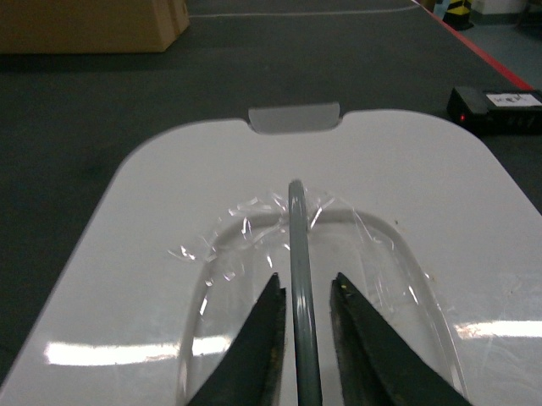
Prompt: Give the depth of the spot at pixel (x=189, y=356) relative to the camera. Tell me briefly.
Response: It's roughly 120 mm from the lens.

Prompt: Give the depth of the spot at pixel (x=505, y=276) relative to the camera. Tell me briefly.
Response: It's roughly 137 mm from the lens.

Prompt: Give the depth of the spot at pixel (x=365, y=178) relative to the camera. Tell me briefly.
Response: It's roughly 185 mm from the lens.

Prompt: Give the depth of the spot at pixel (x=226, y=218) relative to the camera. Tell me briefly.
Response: It's roughly 167 mm from the lens.

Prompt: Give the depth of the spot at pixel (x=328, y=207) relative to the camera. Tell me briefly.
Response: It's roughly 170 mm from the lens.

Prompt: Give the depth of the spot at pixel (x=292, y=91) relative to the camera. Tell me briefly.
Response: It's roughly 696 mm from the lens.

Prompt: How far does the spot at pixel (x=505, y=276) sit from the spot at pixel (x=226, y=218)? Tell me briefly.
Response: Roughly 123 mm in a straight line.

